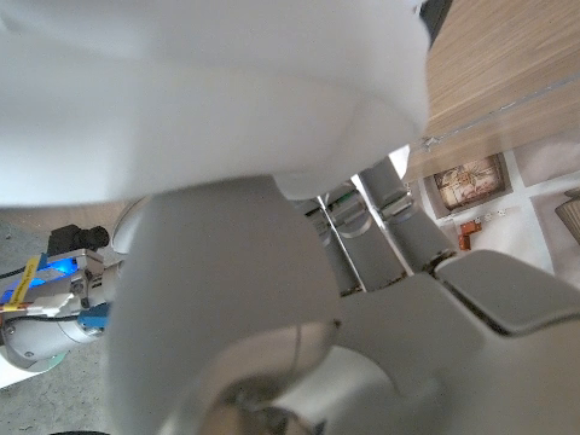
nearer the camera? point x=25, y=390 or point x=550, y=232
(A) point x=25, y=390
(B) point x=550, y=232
(B)
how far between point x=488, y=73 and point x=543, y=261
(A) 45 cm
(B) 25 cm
(A)
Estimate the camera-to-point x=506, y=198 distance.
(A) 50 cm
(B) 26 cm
(A)
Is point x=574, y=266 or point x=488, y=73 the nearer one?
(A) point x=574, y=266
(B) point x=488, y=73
(B)
